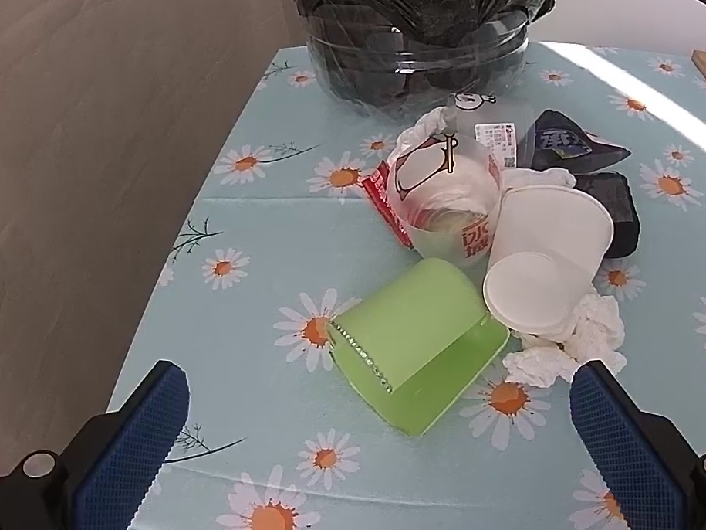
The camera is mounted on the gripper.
Operator: Find the distance between the table at x=255, y=472 and the camera. Report lengths in millimetres. No need to be exact.
Robot: about 255 millimeters
Operator: How far would I have to move to get from the white paper cup at x=541, y=263 to the green cup at x=417, y=341 in a straight line? Report lengths in millimetres. No need to be exact.
Robot: about 81 millimeters
Operator: Compared to 200 millimeters, is the green cup at x=417, y=341 wider? Yes or no?
Robot: no
Operator: Find the distance between the bin at x=417, y=1 and the camera. Report lengths in millimetres. No need to be exact.
Robot: about 345 millimeters
Operator: Which is the more distant of the red wrapper at x=390, y=213 and the white paper cup at x=541, y=263?
Robot: the red wrapper
Operator: If I'm looking through this camera, how far away is the dark packet at x=564, y=140? Report lengths in millimetres. No need to be exact.
Robot: about 328 millimeters
